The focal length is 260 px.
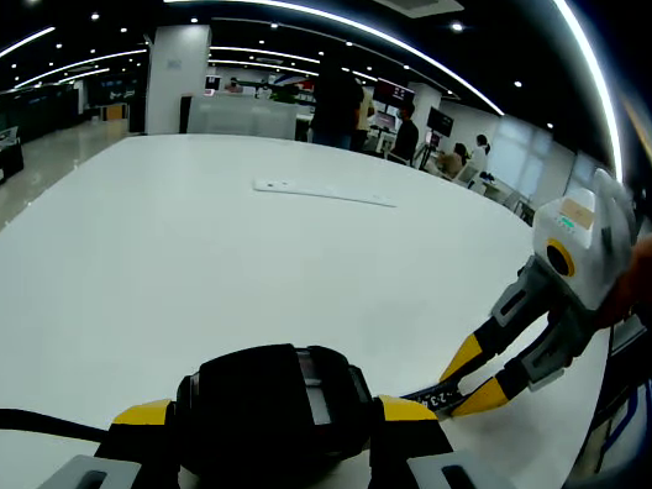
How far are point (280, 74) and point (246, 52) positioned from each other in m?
1.034

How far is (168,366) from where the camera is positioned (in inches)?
5.46

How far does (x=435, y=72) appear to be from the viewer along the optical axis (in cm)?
471.0

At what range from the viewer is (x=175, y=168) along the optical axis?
1.476ft

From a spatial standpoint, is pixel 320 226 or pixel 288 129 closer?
pixel 320 226

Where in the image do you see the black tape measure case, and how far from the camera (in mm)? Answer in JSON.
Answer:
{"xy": [264, 393], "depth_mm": 72}

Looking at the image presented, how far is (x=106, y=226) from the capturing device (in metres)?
0.246

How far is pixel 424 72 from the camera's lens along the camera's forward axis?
496.7cm

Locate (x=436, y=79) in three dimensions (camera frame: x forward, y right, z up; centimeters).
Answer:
(510.1, 281.8, 405.2)

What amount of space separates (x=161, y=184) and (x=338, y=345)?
38.5cm

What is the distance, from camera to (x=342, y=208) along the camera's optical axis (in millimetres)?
434

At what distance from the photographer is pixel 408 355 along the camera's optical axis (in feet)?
0.663

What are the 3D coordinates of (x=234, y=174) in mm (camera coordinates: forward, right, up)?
(467, -170, 136)

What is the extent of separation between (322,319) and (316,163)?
52.3 cm

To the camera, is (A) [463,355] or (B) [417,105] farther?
(B) [417,105]

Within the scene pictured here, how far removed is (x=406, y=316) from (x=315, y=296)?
0.304ft

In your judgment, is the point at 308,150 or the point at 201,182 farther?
the point at 308,150

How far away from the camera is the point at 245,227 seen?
0.309 meters
